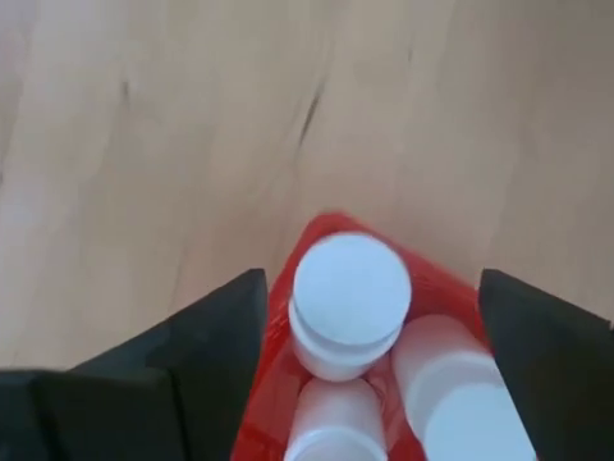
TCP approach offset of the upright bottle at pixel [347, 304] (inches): 0.3
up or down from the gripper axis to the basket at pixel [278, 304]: down
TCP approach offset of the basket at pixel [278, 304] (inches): 3.0
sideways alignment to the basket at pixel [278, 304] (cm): left: 3.5
